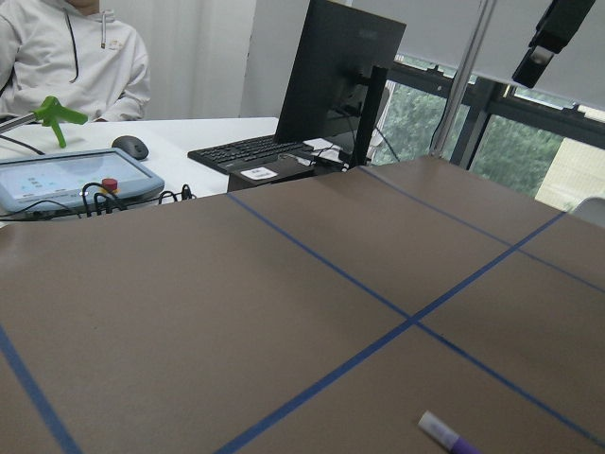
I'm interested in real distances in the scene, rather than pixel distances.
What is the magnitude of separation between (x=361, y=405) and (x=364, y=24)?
0.938 meters

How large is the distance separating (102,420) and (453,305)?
1.522 feet

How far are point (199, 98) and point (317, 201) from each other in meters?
1.904

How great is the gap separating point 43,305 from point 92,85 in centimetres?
137.5

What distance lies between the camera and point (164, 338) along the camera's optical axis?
0.450 metres

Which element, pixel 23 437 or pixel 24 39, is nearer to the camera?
pixel 23 437

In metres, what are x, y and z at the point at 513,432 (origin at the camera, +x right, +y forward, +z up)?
(0.212, 0.439, -0.204)

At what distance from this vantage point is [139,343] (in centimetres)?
43.6

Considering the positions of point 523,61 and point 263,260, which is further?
point 263,260

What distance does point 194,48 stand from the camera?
2.421 m

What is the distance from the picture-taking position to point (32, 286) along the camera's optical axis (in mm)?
473

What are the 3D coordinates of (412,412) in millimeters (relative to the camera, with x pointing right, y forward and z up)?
(109, 434, -182)

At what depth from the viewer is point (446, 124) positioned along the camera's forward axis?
4.208 feet

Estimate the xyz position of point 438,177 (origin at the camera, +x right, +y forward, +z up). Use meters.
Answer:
(0.355, 1.148, 0.135)

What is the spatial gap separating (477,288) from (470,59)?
78.6 centimetres

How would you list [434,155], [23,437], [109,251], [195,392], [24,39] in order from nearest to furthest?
[23,437] → [195,392] → [109,251] → [434,155] → [24,39]

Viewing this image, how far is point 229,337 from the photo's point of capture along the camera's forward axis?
47.0cm

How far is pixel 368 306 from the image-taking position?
574mm

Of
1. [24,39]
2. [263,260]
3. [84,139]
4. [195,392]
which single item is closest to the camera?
[195,392]

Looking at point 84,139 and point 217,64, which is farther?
point 217,64

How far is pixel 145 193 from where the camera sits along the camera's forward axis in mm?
892

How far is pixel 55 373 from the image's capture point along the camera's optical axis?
0.385 meters

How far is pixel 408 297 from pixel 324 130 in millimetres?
647
